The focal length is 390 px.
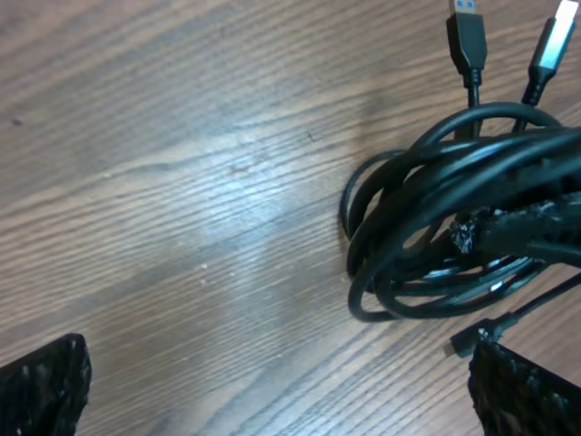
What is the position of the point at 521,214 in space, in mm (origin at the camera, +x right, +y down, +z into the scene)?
(69, -1, 118)

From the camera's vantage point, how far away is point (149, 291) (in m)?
0.258

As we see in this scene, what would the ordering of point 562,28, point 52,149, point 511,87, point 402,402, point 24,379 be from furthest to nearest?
1. point 511,87
2. point 402,402
3. point 52,149
4. point 562,28
5. point 24,379

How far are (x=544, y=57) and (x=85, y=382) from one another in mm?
203

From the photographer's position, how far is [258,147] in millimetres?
283

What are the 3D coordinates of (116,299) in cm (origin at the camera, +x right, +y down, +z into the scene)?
(-11.3, 5.3, 25.4)

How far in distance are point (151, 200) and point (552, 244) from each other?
0.741 ft

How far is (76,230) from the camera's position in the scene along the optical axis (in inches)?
9.98

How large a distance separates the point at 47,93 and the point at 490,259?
0.279 metres

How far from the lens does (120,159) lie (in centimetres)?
26.3

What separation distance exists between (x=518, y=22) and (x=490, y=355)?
354 millimetres

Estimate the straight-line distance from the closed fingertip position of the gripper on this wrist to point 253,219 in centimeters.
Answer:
18.6

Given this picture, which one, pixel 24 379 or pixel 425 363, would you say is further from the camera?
pixel 425 363

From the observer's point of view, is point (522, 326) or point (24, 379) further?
point (522, 326)

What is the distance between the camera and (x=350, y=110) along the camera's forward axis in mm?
300

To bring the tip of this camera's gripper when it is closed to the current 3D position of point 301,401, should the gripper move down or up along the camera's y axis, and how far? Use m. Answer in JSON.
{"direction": "down", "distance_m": 0.092}

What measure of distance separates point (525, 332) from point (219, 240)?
24.9cm

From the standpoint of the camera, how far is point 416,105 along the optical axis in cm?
31.1

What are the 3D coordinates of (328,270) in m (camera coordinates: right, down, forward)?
(0.027, 0.038, 0.283)

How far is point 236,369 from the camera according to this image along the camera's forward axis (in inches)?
10.39

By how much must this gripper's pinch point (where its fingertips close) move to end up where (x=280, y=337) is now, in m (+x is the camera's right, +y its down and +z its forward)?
(-0.005, 0.049, 0.177)

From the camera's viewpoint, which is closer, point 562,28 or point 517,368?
point 517,368

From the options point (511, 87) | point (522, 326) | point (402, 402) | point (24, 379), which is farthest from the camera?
point (511, 87)

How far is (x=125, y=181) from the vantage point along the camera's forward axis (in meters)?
0.262

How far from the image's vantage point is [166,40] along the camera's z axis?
0.278 m

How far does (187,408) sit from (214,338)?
0.048 metres

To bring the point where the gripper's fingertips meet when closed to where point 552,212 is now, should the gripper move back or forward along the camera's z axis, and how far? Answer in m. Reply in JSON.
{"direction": "forward", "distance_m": 0.020}
